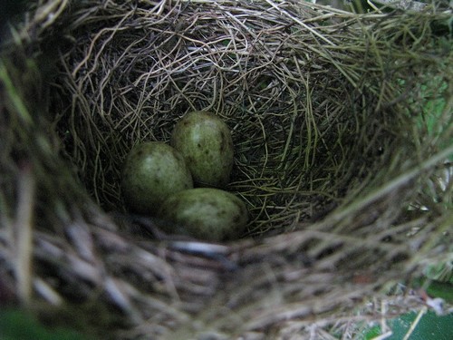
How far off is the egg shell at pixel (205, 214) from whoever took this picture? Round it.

0.16 metres.

